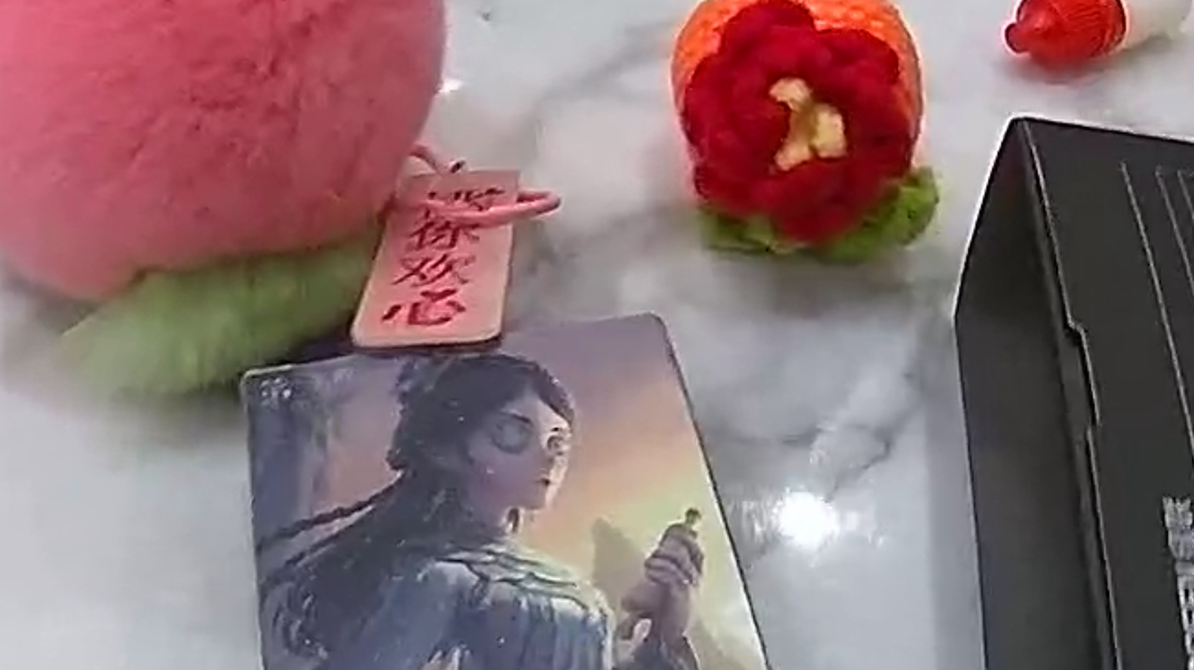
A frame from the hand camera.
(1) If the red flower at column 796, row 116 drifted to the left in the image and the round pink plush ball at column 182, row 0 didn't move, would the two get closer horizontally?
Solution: Yes
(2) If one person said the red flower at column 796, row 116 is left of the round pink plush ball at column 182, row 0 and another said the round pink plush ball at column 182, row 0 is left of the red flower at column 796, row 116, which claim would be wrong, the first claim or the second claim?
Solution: The first claim
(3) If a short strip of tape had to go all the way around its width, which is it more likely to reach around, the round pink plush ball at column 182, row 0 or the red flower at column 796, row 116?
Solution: The red flower
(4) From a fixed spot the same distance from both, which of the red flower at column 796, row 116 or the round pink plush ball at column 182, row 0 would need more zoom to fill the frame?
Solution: The red flower
